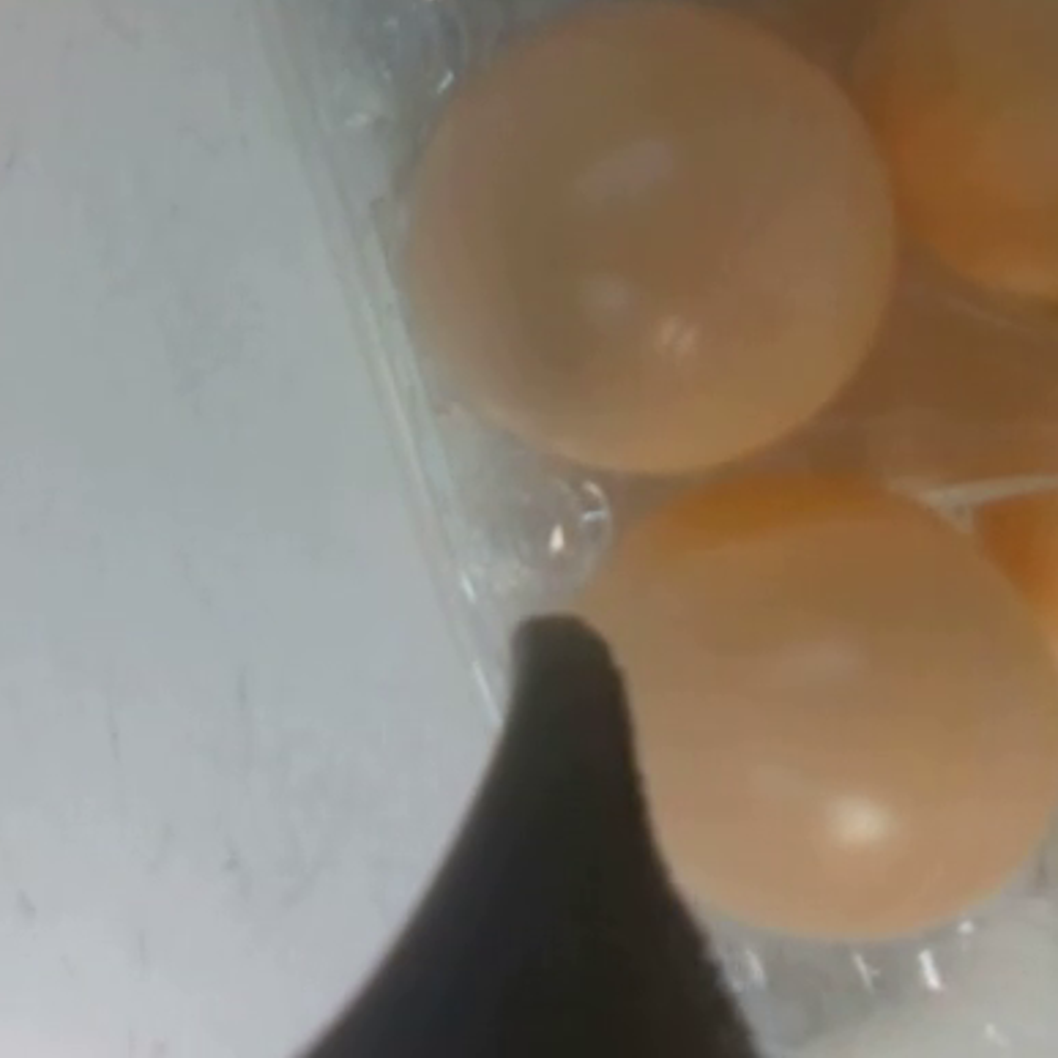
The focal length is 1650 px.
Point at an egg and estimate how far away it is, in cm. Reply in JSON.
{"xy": [840, 703], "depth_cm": 14.2}
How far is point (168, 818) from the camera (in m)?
0.186
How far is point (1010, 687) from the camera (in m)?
0.145
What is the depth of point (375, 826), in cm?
19.0
